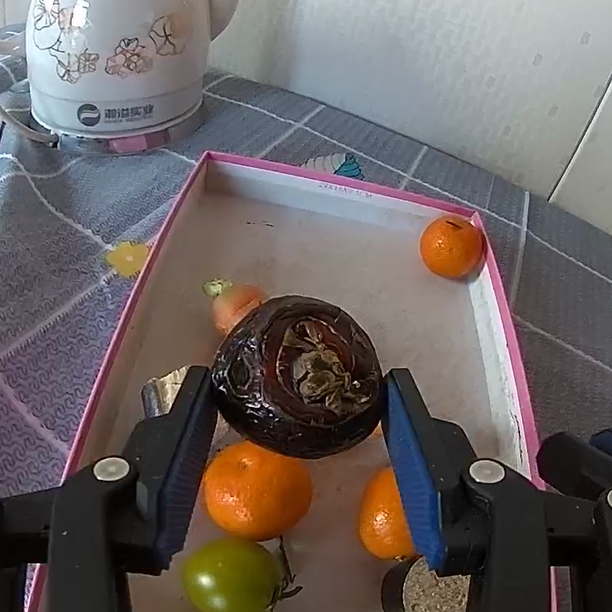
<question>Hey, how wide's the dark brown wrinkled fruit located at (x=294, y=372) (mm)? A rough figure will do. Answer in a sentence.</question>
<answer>It measures about 41 mm.</answer>
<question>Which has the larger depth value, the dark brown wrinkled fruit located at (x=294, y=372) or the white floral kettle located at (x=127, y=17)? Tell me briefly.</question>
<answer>Looks like the white floral kettle.</answer>
